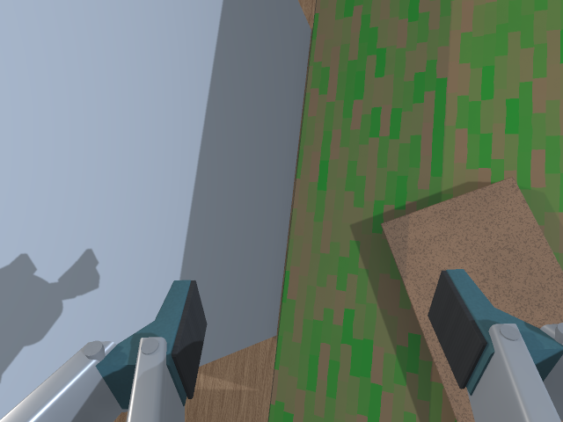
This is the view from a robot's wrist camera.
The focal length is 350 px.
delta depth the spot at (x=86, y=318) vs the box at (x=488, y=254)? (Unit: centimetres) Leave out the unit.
17.9
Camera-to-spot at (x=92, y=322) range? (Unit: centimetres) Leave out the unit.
51.8
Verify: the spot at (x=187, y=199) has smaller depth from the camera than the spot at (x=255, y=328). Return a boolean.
true
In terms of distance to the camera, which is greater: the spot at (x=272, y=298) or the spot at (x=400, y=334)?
spot at (x=272, y=298)
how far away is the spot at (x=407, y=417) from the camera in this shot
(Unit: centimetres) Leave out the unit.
35.2
